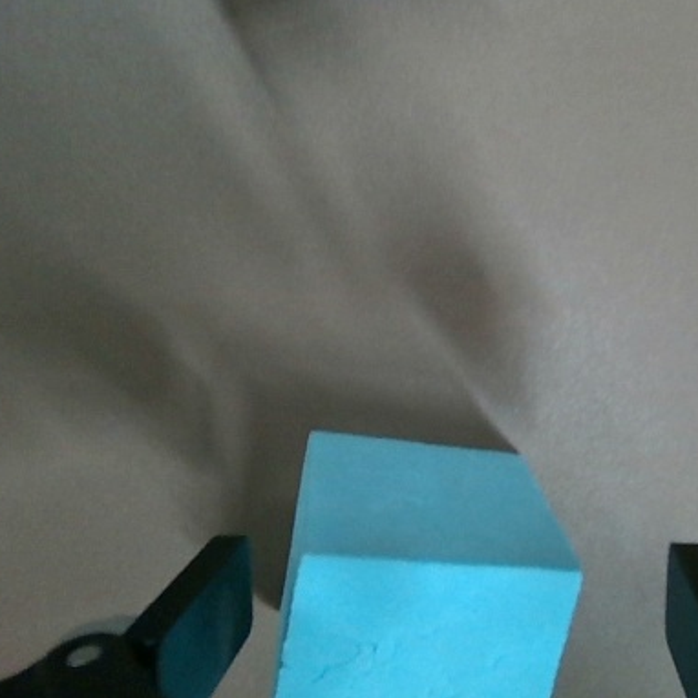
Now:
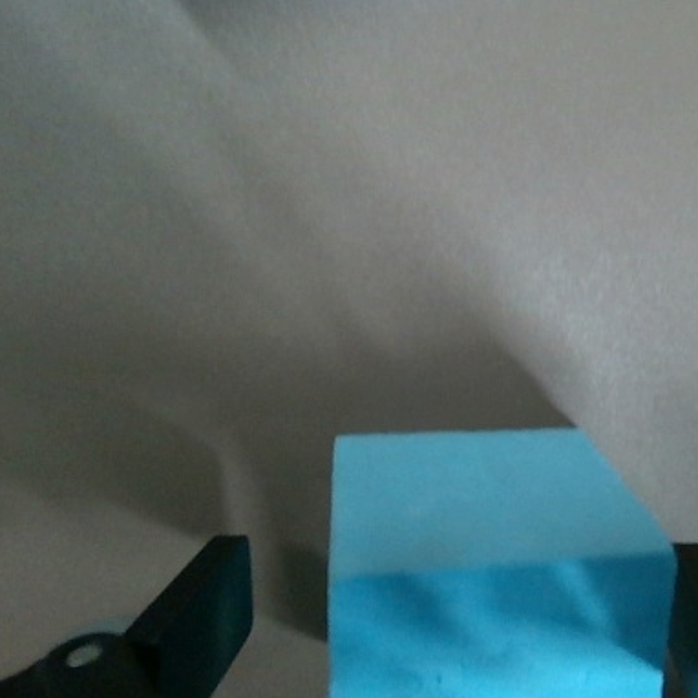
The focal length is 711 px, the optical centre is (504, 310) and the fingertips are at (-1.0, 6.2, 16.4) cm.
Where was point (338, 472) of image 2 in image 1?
[310, 463]
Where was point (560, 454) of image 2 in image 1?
[501, 475]
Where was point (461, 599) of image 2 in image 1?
[403, 587]
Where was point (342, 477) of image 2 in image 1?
[312, 469]
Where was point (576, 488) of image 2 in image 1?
[510, 507]
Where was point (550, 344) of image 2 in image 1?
[507, 379]
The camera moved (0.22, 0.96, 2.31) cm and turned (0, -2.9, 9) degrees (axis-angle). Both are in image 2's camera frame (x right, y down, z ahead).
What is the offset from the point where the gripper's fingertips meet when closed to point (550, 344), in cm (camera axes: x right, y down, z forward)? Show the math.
Match in image 1: (507, 379)
Lens distortion: small
Without the rotation = (507, 379) rotated by (0, 2.9, -9) degrees = (554, 375)
Parallax in y = 375 - 344 = 31 px
Pixels from centre = 375 - 310 = 65 px
Depth = (focal length × move down - pixels from centre × move ahead) / parallax = (711 × 0.96 - 65 × 2.31) / 31 = (682.56 - 150.15) / 31 = 532.41 / 31 = 17.2 cm
Right of the camera = (x - centre x) × depth / focal length = (550 - 504) × 17.2 / 711 = 1.1 cm
Down from the camera = (y - centre y) × depth / focal length = (344 - 310) × 17.2 / 711 = 0.8 cm
From the fingertips = (right, down, depth) - fingertips = (1.1, 0.8, 17.2) - (-1.0, 6.2, 16.4) = (2.1, -5.4, 0.8) cm
Between the fingers? no
